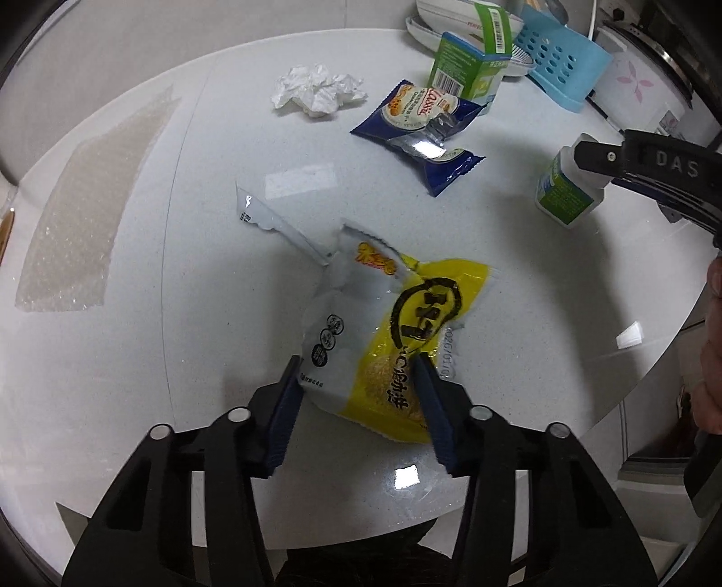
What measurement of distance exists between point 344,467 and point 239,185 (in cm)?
18.0

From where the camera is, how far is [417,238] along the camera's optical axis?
0.157 meters

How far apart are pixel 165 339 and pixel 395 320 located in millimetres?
127

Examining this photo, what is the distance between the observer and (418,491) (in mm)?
113

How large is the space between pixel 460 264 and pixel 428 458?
98 millimetres

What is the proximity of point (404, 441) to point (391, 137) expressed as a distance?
0.179 meters

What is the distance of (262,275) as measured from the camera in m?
0.145

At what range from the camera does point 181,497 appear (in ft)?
0.163

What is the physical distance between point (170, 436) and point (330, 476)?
8.1 cm

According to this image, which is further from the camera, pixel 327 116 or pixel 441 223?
pixel 327 116

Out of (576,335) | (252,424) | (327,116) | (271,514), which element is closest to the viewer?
(252,424)

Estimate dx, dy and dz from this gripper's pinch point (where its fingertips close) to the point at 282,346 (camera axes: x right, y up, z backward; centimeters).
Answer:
(-3.7, 1.0, -0.3)

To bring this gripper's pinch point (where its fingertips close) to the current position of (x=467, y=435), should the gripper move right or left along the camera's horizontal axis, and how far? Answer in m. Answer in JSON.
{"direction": "right", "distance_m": 0.032}

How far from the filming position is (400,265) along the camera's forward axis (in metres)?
0.124

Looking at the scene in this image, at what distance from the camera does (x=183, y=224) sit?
6.03 inches

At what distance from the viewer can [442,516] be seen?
4.26 inches

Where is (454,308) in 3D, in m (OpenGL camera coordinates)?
(0.044, -0.005, -0.121)

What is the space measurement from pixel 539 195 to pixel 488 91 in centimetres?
10.8

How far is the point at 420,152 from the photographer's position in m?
0.156

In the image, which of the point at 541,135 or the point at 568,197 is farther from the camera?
the point at 541,135

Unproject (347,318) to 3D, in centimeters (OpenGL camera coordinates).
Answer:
(-0.4, -0.9, -11.5)

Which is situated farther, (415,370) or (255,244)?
(255,244)

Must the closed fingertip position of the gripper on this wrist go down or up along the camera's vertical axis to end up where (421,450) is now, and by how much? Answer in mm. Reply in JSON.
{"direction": "down", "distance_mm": 41}

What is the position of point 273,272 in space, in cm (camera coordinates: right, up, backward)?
(-4.6, 1.3, -14.5)

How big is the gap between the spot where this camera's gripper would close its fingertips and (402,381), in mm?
29

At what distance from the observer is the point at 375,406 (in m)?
0.106

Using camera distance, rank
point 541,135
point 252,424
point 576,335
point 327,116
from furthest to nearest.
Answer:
point 541,135
point 327,116
point 576,335
point 252,424
